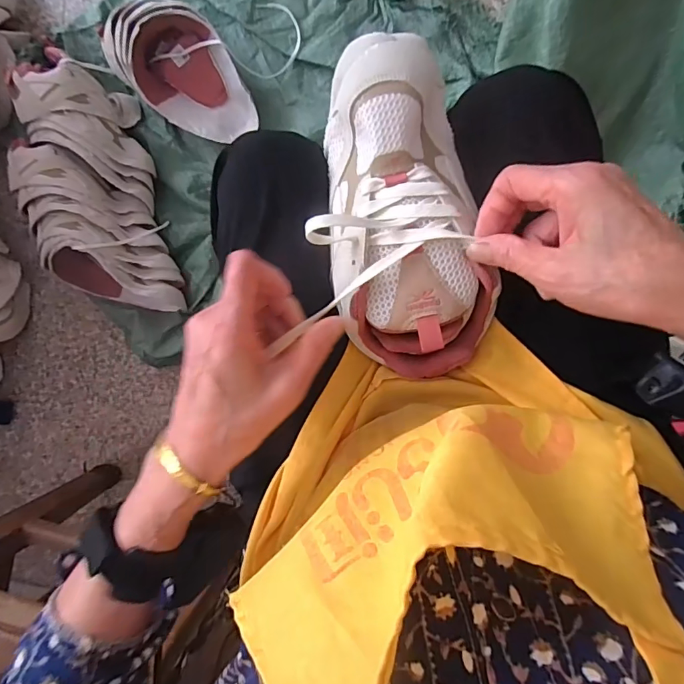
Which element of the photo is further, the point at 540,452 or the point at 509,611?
the point at 540,452

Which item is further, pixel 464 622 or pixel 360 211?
pixel 360 211

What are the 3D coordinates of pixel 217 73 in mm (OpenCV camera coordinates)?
(-214, -464, 768)

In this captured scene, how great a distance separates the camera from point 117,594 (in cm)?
27.5

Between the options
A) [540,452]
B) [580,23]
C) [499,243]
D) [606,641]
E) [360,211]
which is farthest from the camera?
[580,23]

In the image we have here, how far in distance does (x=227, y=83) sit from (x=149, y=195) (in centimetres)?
23.5

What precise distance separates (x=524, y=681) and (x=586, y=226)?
210 millimetres

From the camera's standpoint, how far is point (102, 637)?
0.274 metres

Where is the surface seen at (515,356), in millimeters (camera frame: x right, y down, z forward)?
(130, 10, 351)

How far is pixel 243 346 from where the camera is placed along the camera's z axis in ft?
0.908

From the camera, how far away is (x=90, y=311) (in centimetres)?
86.0

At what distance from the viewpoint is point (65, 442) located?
0.883 m

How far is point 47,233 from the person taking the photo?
0.727 m

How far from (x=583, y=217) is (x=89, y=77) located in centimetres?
84.0

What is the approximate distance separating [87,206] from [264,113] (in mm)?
335

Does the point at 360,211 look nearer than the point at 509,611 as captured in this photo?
No

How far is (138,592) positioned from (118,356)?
0.662 m

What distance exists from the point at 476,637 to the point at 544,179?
9.13 inches

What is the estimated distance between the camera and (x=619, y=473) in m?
0.243

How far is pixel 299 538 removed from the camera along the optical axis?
0.900 ft

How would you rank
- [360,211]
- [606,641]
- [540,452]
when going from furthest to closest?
[360,211], [540,452], [606,641]

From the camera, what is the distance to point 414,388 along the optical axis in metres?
0.363

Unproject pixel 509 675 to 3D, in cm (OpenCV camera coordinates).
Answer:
(6.7, 13.3, 19.4)
